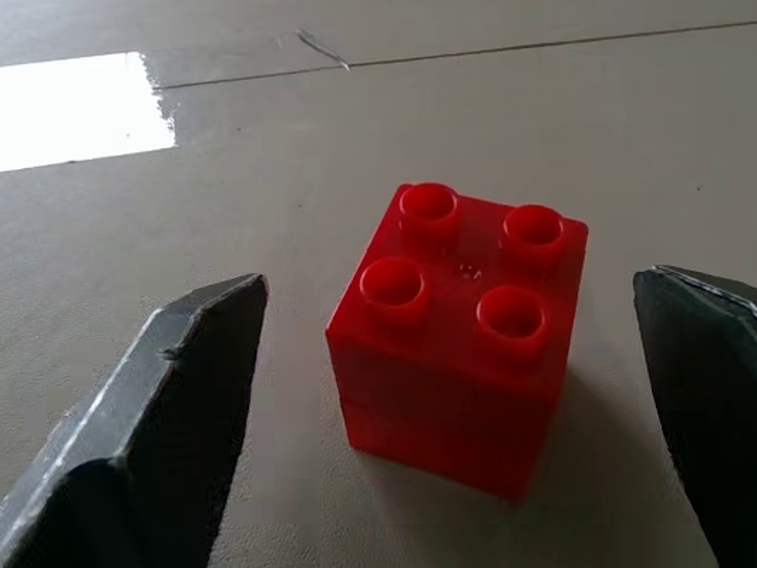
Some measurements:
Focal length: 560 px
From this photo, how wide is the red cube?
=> 3.5 cm
